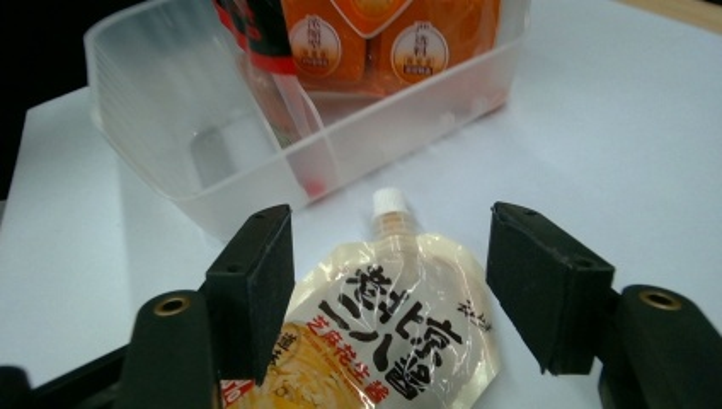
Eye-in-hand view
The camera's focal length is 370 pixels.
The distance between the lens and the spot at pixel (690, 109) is 22 centimetres.
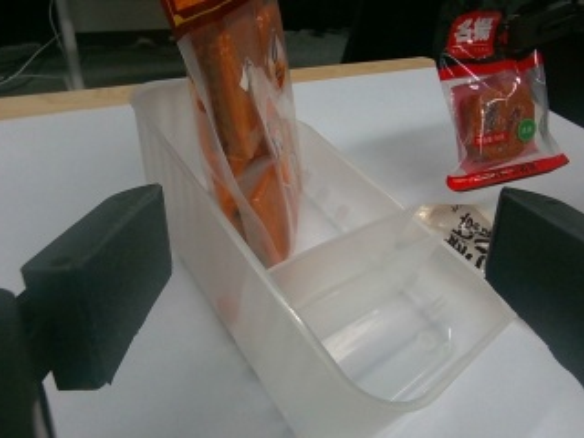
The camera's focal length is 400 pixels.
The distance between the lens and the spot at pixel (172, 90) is 26 centimetres.
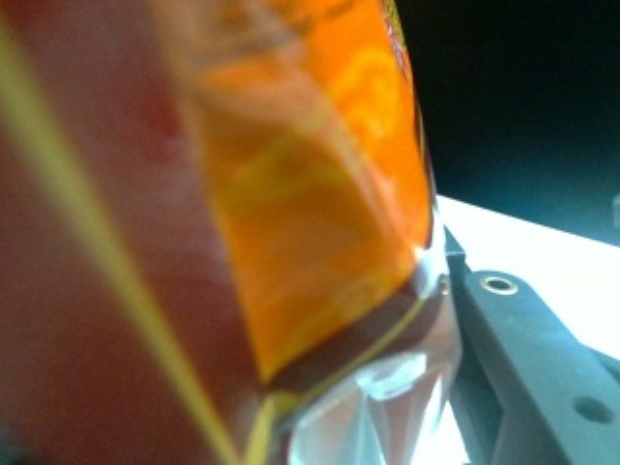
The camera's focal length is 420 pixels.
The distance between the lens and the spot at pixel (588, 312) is 43 centimetres.
